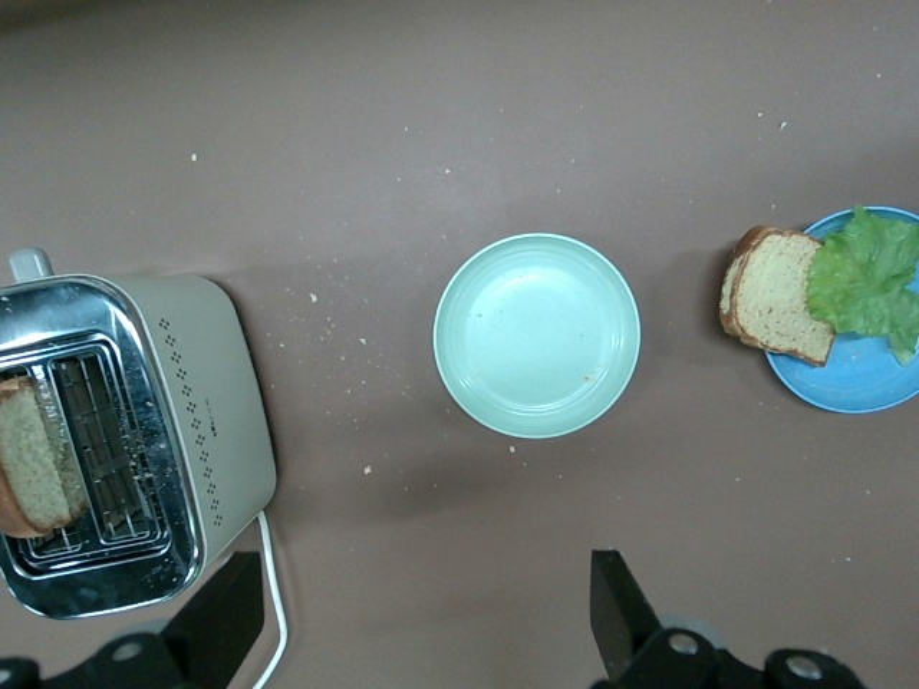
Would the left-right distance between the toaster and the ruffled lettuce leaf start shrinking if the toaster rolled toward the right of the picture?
yes
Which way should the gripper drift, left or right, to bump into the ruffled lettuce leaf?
right
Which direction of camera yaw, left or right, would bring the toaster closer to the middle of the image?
left
